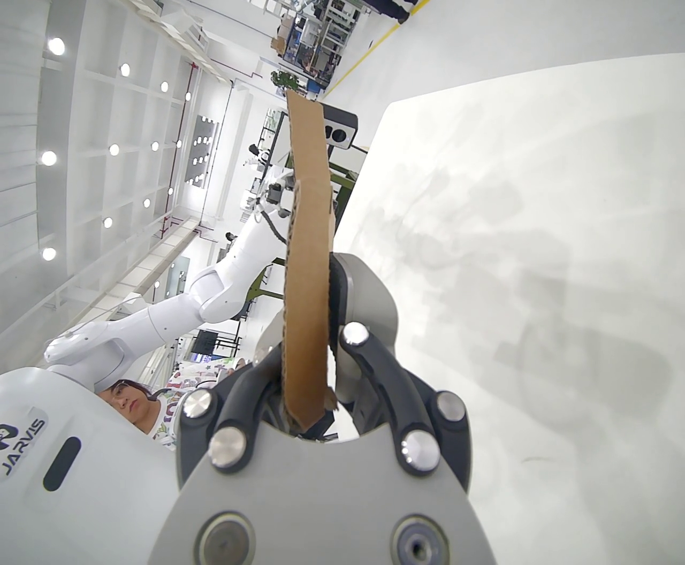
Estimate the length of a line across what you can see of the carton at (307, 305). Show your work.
Real span ≈ 13.1 cm
Edge pixels: (305, 429), (311, 101)
Apparent span = √((311 - 305)² + (429 - 101)²) = 328 px
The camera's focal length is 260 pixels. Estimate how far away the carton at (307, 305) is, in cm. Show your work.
Depth = focal length · real span / apparent span = 260 · 13.1 / 328 = 10.4 cm
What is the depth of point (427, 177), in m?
0.394
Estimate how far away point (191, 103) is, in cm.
488.9
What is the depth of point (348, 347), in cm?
8.0
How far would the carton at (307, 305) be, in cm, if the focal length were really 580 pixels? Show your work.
Depth = focal length · real span / apparent span = 580 · 13.1 / 328 = 23.2 cm
